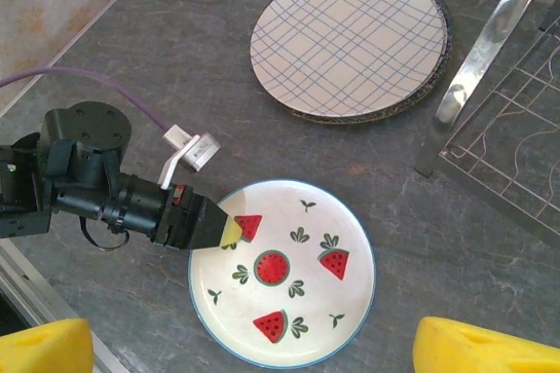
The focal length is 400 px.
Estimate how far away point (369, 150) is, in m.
0.507
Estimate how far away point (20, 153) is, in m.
0.348
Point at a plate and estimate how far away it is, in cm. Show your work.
Position in the image: (283, 297)
Opposite edges: (238, 355), (331, 194)
Span in the image = √((331 − 238)² + (355 − 194)²) = 186 px
Physical span ≈ 20.8 cm
Distance = focal length × physical span ÷ span in the image = 400 × 20.8 ÷ 186 = 44.7 cm
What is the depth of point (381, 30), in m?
0.542
